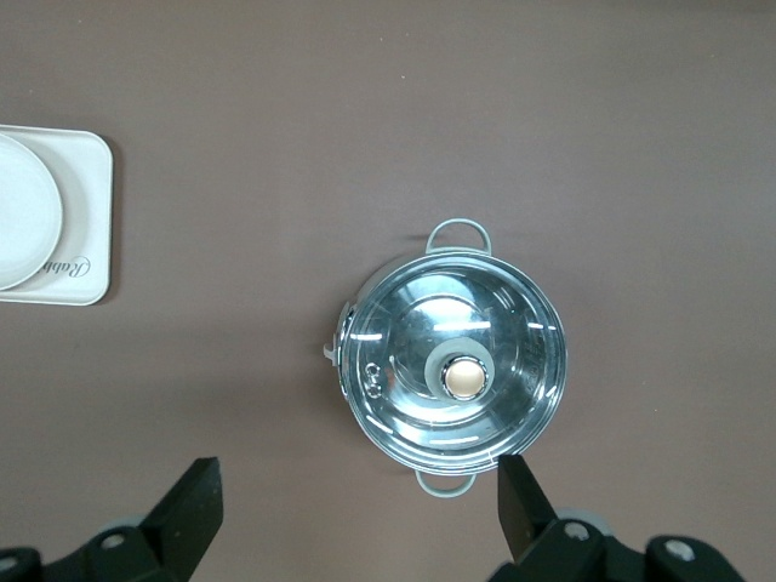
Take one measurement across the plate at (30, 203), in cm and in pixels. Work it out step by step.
Actual size ~ 15.5 cm
Edges: (31, 153), (31, 277)
Size in the image = 277 - 153 = 124 px
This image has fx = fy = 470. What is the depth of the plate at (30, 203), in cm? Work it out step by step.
Distance = focal length * actual size / size in the image = 470 * 15.5 / 124 = 58.8 cm
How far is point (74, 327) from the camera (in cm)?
60.6
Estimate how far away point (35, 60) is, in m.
0.582
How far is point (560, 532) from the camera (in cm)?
10.4
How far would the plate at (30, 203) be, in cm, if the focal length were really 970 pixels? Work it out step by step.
Distance = focal length * actual size / size in the image = 970 * 15.5 / 124 = 121.2 cm
